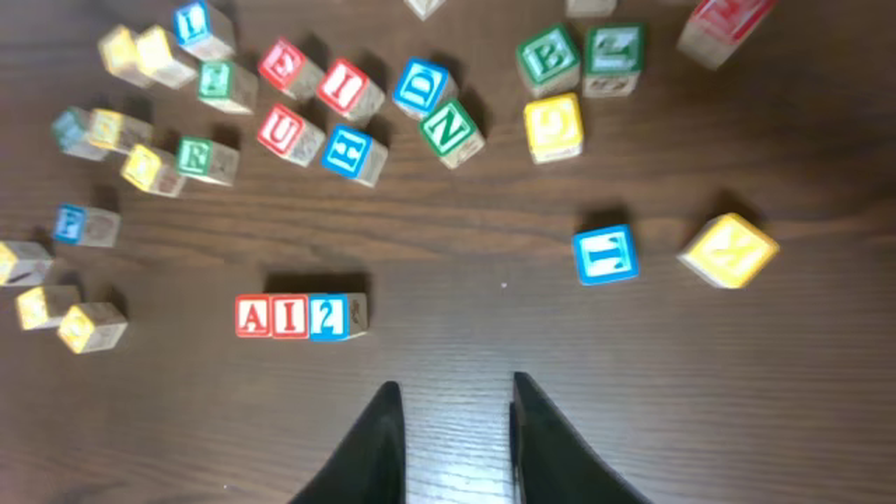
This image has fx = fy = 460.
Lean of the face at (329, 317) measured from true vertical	88°
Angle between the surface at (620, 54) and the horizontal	1°
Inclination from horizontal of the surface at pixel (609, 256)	1°
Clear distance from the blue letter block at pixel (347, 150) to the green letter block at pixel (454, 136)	0.035 meters
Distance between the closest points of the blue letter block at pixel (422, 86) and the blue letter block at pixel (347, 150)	0.029 meters
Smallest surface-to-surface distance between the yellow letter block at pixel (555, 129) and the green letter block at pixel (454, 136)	0.029 meters
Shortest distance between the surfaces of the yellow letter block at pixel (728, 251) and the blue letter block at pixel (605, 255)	0.021 meters
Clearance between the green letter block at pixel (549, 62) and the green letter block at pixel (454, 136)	0.039 meters
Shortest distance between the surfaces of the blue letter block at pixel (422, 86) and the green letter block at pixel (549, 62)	0.043 meters
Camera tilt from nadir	16°
